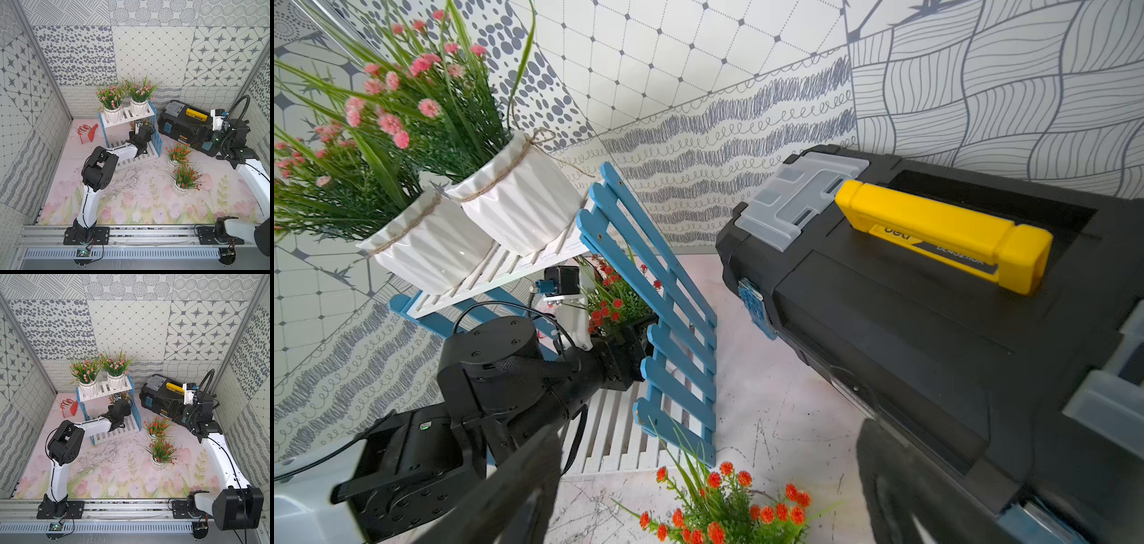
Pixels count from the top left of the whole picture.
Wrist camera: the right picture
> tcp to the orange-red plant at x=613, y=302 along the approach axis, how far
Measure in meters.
About 0.249 meters along the axis.
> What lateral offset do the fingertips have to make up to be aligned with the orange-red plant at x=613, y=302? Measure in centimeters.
Estimate: 11.5 centimeters to the left.
